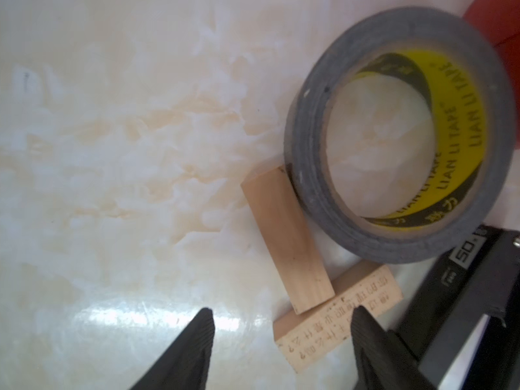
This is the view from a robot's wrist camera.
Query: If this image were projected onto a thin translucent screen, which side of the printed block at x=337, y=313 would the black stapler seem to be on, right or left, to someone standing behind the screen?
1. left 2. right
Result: 1.
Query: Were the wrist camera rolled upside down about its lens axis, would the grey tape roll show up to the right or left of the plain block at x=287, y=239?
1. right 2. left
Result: 2.
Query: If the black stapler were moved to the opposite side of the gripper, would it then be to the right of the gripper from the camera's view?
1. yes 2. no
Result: 2.
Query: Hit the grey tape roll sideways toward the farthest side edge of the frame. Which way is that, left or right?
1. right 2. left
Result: 2.
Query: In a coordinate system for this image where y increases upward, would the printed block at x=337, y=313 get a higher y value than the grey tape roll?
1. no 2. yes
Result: 1.
